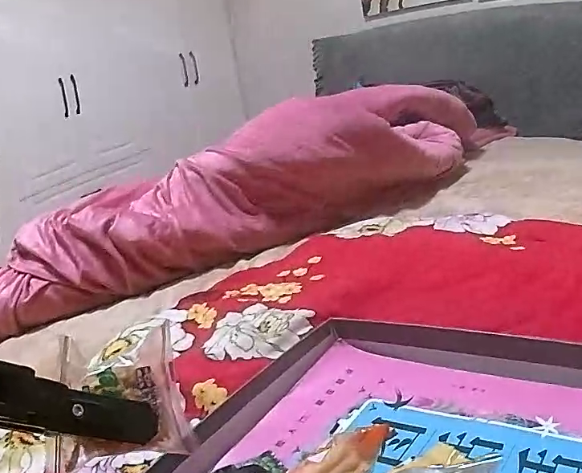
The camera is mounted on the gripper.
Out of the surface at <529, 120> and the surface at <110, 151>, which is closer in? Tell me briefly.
Should be the surface at <529, 120>.
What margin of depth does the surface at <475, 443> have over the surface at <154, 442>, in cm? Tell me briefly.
4.1 centimeters, approximately.
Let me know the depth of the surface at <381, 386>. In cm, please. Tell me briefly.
32.8 centimeters from the camera.
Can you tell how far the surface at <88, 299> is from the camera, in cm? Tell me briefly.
About 79.6 centimeters from the camera.
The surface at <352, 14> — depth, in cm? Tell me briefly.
Close to 248.8 centimeters.
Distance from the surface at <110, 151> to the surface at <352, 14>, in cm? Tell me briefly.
Roughly 143.2 centimeters in a straight line.
